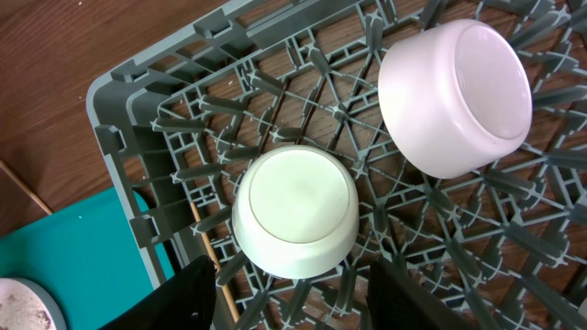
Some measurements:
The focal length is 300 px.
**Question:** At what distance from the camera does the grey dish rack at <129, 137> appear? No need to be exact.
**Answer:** The camera is separated from the grey dish rack at <129, 137> by 311 mm.

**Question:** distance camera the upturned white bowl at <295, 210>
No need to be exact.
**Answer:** The estimated depth of the upturned white bowl at <295, 210> from the camera is 234 mm.

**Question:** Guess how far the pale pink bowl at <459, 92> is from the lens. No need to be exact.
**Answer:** The scene depth at the pale pink bowl at <459, 92> is 180 mm.

